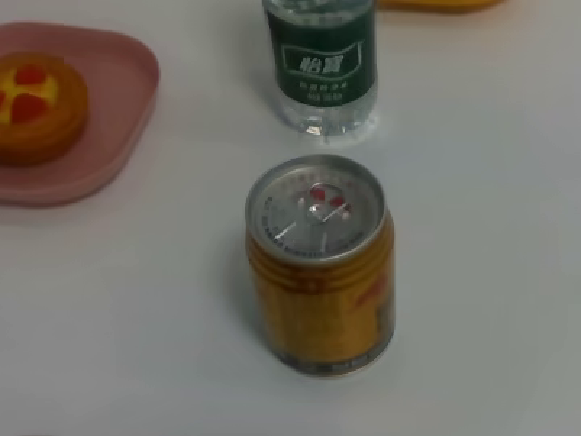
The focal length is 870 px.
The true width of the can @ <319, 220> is 6.1 centimetres.
